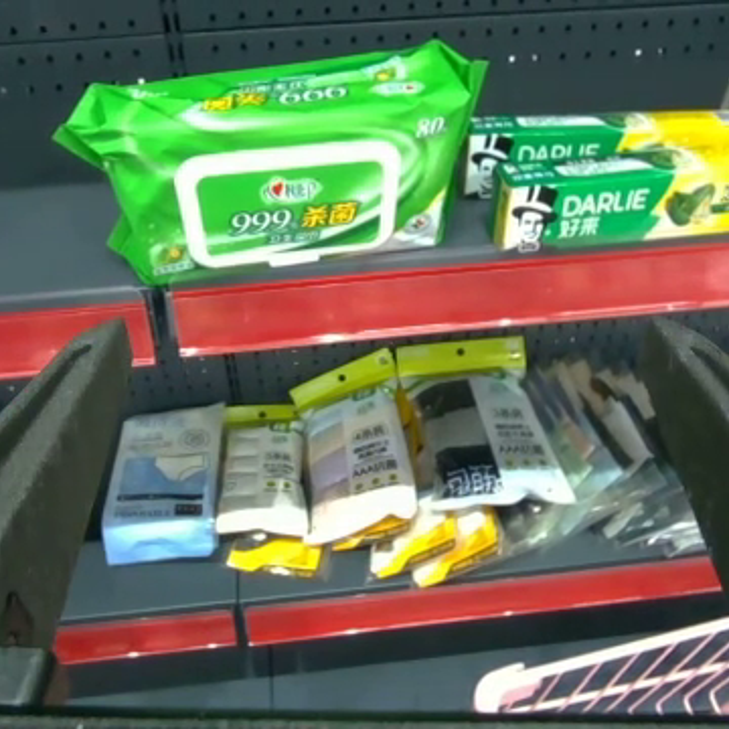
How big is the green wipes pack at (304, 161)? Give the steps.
Real span ≈ 17.8 cm
Edges: (115, 186), (464, 140)
Apparent span = √((464 - 115)² + (186 - 140)²) = 352 px
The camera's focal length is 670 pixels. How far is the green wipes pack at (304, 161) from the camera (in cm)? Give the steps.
Distance = focal length × real span / apparent span = 670 × 17.8 / 352 = 33.9 cm
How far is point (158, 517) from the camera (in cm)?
72.1
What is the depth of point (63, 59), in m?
0.58
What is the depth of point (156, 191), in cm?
32.9
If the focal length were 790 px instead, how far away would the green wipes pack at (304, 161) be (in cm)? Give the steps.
Distance = focal length × real span / apparent span = 790 × 17.8 / 352 = 39.9 cm
